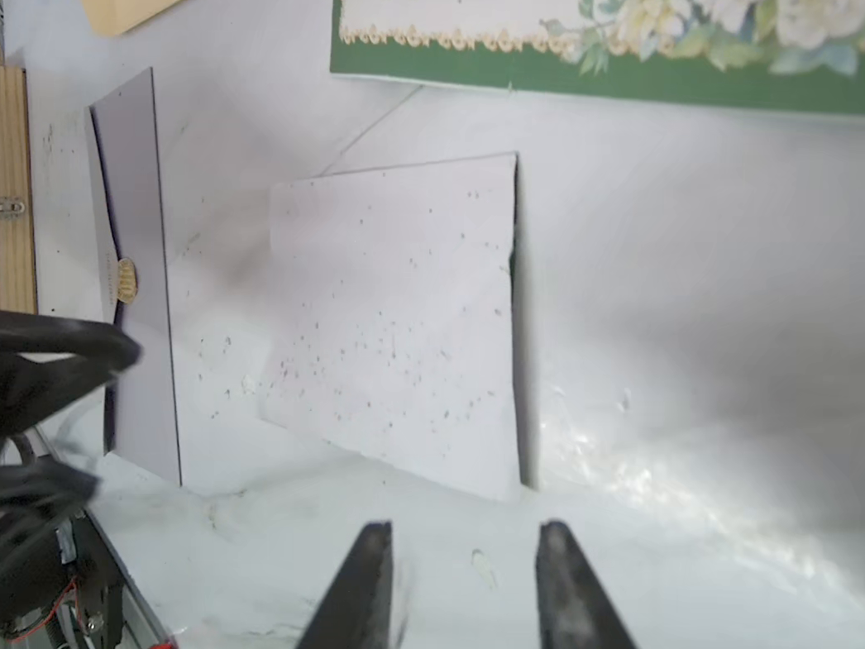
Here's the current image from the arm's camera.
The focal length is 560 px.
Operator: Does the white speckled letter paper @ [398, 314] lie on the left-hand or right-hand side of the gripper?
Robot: left
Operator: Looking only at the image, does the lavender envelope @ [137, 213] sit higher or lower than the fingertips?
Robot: higher
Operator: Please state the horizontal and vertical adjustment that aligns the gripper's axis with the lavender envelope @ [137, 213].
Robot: 19.4 centimetres to the left, 4.5 centimetres down
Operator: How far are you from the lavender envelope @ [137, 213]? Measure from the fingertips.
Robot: 31.0 centimetres
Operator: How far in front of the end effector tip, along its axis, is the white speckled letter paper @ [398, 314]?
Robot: 9.0 centimetres
